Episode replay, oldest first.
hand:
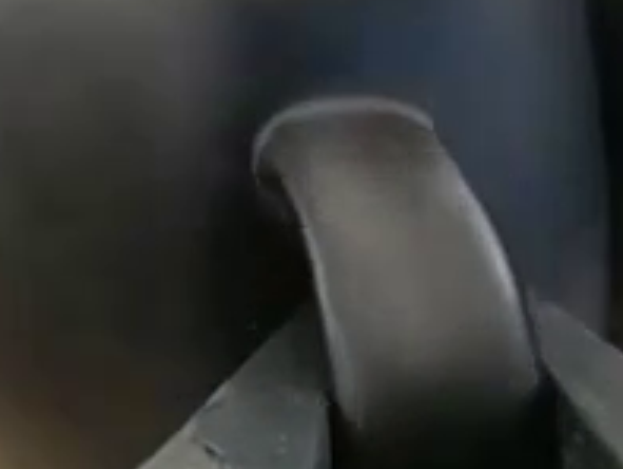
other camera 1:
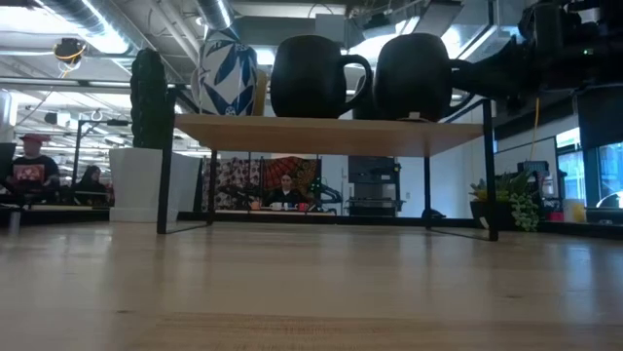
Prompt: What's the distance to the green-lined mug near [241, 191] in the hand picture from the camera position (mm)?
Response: Its depth is about 107 mm.

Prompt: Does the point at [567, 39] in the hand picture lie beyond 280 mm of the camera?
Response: no

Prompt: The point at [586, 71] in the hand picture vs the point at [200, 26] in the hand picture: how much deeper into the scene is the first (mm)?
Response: It's 36 mm deeper.

